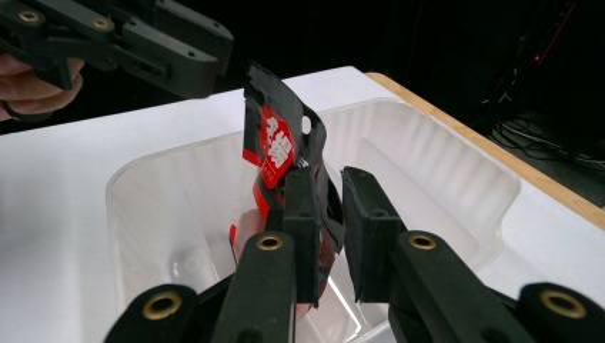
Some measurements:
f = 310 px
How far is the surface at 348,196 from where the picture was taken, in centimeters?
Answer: It's about 9.1 centimeters away.
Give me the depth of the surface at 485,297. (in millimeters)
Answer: The camera is 52 millimeters from the surface at 485,297.
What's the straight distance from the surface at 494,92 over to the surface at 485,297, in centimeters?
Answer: That's roughly 180.0 centimeters.
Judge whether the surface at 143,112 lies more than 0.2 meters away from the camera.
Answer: Yes.
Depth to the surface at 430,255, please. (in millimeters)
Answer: Roughly 64 millimeters.
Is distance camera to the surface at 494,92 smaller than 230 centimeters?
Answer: Yes.
